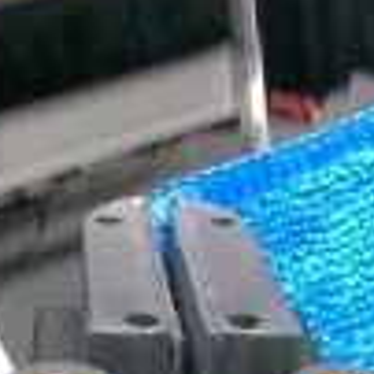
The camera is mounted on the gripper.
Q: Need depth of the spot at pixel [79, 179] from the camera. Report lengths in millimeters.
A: 2140 mm
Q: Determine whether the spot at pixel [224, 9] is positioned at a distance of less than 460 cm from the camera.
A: yes
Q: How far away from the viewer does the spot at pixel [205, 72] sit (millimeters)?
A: 1782 mm
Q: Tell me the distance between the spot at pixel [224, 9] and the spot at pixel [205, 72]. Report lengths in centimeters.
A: 46.0 cm
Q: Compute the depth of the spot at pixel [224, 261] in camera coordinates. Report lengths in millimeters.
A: 95 mm
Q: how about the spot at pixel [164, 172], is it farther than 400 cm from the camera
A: no
